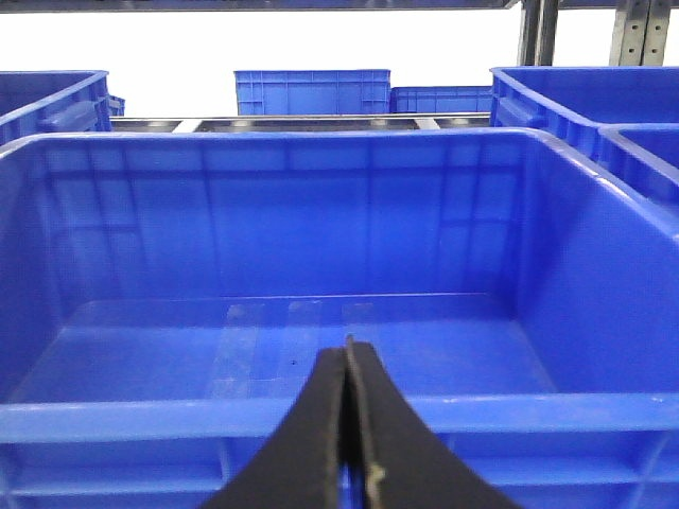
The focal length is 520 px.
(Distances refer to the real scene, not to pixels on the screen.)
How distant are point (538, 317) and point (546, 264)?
0.144 feet

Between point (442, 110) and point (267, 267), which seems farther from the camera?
point (442, 110)

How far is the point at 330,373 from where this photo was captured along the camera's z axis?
0.322ft

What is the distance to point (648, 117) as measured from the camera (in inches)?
27.11

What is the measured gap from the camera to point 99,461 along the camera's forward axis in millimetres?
178

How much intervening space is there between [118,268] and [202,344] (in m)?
0.11

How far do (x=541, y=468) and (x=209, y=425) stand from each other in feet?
0.38

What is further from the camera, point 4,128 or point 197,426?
point 4,128

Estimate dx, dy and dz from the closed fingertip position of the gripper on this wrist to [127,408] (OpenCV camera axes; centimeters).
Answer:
(-6.9, 2.1, 5.0)

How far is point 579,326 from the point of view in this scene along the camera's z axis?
1.127 feet

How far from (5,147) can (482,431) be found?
0.39m

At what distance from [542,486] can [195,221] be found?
338mm

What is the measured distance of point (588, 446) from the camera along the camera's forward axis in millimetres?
180

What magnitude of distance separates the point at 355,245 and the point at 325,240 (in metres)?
0.03

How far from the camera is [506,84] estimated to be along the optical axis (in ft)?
1.97

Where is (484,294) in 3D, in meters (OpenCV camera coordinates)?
(0.128, 0.046, 0.475)

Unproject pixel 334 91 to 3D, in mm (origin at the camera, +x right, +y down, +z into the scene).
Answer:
(-20, -345, 1182)

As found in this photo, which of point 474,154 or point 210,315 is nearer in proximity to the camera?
point 474,154

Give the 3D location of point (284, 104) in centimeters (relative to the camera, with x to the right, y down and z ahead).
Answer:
(-13.5, -31.8, 119.0)

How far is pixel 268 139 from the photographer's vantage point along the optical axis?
0.41 meters

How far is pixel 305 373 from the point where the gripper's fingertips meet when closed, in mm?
284

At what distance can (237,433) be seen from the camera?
0.17m

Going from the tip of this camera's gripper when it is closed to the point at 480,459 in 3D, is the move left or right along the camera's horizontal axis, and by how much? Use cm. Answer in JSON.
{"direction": "right", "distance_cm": 4.7}

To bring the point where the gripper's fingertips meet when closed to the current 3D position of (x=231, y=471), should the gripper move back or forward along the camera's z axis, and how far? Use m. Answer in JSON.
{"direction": "forward", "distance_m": 0.059}

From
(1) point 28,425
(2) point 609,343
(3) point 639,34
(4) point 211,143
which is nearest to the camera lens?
(1) point 28,425

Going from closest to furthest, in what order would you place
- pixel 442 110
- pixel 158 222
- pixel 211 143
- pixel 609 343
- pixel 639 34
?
pixel 609 343
pixel 211 143
pixel 158 222
pixel 639 34
pixel 442 110

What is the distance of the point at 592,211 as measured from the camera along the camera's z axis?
1.076ft
